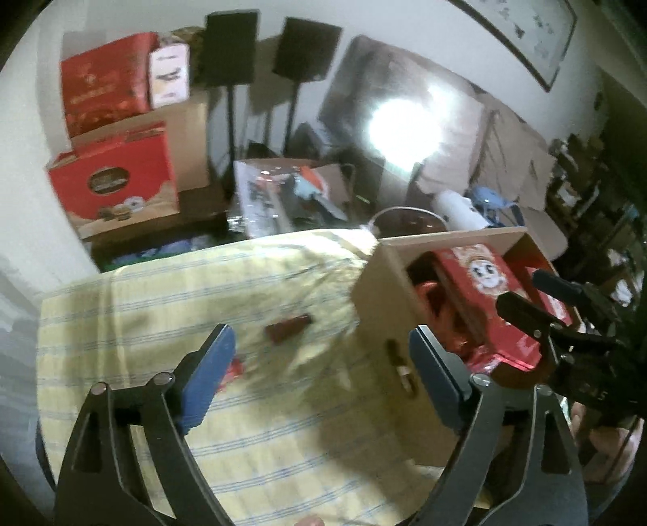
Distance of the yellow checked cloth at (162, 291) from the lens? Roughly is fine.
~278 millimetres
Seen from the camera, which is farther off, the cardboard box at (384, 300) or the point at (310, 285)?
The point at (310, 285)
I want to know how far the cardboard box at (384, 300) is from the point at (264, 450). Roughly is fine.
~205 millimetres
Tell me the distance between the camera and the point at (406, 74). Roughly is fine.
~662 millimetres
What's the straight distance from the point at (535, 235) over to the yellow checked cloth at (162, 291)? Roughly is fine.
~1742 millimetres
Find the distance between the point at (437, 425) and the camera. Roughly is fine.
~174 millimetres
